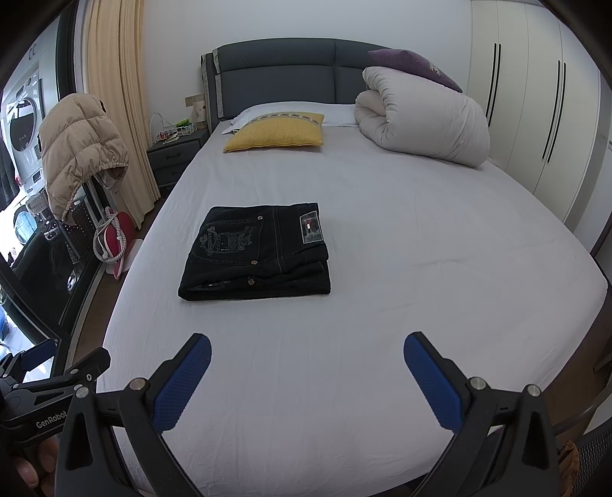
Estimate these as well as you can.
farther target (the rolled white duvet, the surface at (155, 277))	the rolled white duvet
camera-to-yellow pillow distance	95.3 cm
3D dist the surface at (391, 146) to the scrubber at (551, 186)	not in the image
